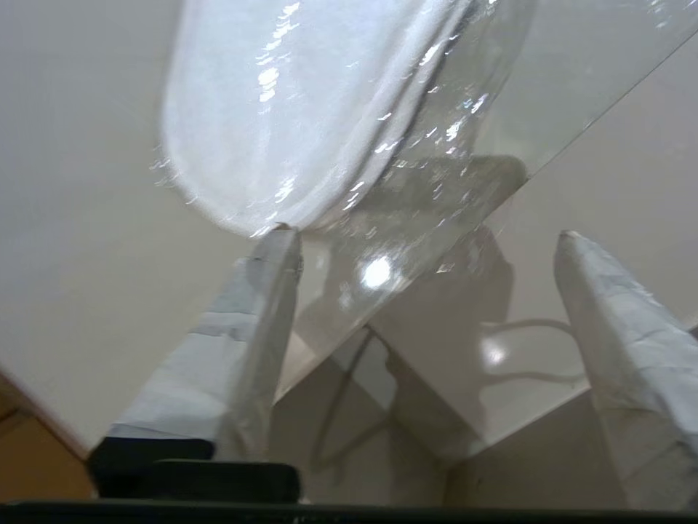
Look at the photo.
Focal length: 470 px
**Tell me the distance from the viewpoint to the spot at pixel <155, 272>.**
0.266 m

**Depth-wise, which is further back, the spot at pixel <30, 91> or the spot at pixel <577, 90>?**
the spot at pixel <30, 91>

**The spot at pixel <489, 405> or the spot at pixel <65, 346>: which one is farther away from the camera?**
the spot at pixel <489, 405>

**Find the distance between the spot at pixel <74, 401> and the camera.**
0.325 m

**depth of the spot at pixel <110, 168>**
0.249 m

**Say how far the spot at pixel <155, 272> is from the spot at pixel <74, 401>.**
0.130 m

